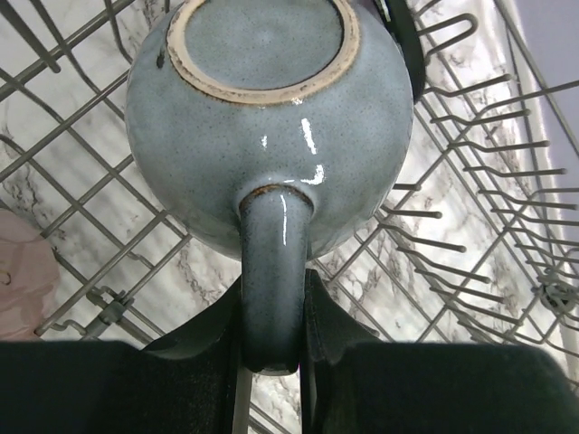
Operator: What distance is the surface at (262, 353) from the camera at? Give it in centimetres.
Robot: roughly 4.1 cm
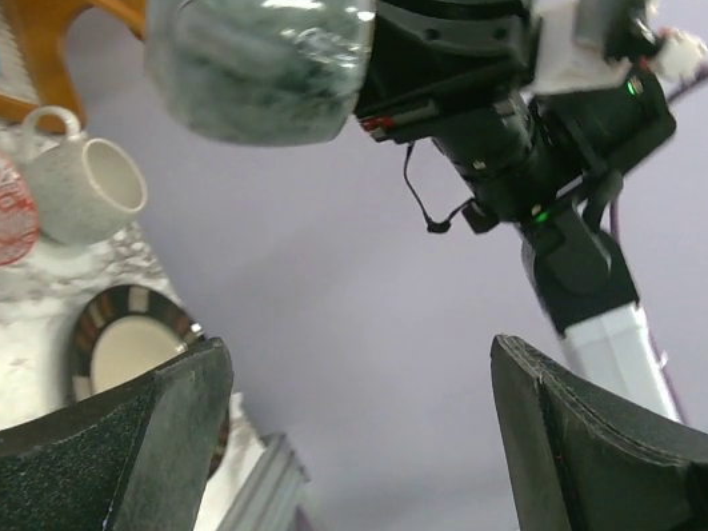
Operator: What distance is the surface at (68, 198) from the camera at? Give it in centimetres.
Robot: roughly 49.3 cm
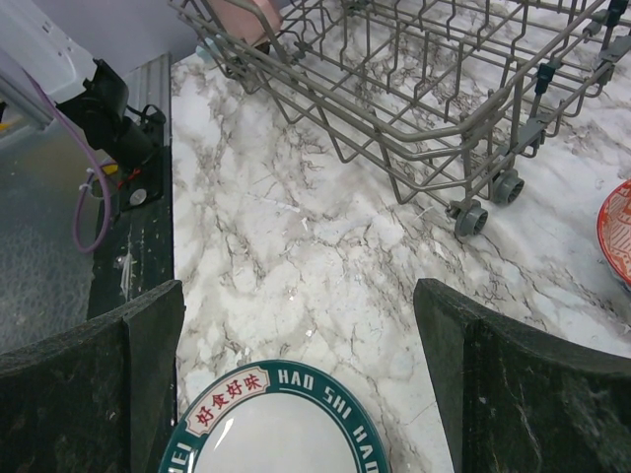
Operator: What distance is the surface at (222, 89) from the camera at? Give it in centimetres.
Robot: roughly 64.4 cm
